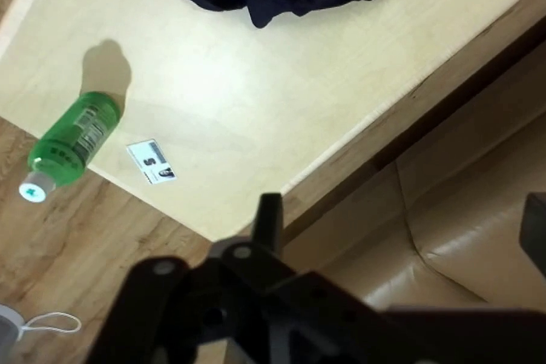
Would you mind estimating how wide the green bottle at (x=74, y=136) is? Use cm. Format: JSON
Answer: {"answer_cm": 7}
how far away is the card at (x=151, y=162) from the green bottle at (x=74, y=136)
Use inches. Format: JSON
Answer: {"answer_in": 7}
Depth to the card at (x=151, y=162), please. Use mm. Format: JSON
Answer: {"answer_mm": 777}
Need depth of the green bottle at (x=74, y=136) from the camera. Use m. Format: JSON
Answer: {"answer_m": 0.60}
